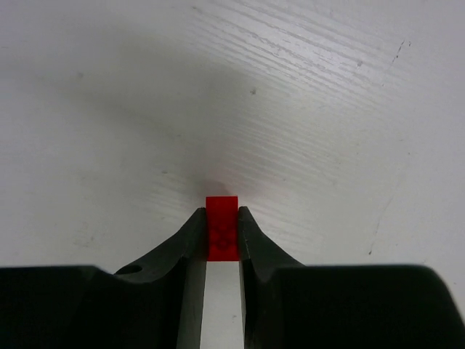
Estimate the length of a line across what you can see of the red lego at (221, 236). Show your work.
Physical size ≈ 3.3 cm
Edges: (221, 196), (222, 260)
Apparent size = √((222 - 221)² + (260 - 196)²) = 64 px
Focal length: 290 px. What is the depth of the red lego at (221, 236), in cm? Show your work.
Depth = focal length · physical size / apparent size = 290 · 3.3 / 64 = 15.0 cm
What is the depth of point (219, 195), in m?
0.165
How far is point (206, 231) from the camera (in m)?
0.136
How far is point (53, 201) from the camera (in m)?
0.164
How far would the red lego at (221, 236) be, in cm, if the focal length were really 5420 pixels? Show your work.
Depth = focal length · physical size / apparent size = 5420 · 3.3 / 64 = 279.5 cm
